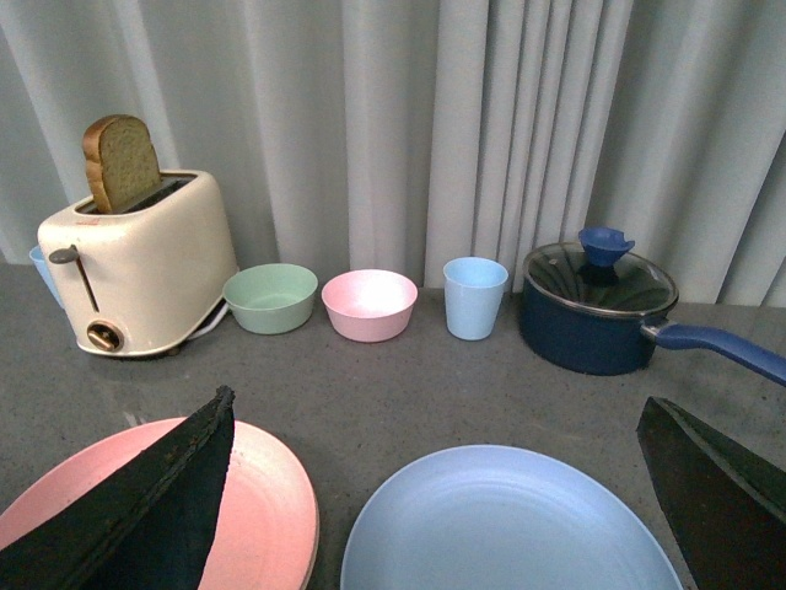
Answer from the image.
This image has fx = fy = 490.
Compute the up-down displacement of the pink plate @ x=263, y=492 from the gripper's pointing axis in the gripper's frame.
Answer:
Down: 26.2 cm.
Would a 7.9 cm advance of the TCP along its approach vector fall short of the pink plate @ x=263, y=492? (yes/no)
Answer:
Yes.
Shift needed to aim at the blue plate @ x=510, y=530, excluding any forward motion?
Answer:
Right: 8.2 cm, down: 27.2 cm.
Looking at the image, is the pink plate @ x=263, y=492 situated on the gripper's left or right?
Answer:
Left.
Advance the TCP 9.3 cm along its approach direction: would it remain short of the blue plate @ x=510, y=530? (yes/no)
Answer:
Yes.
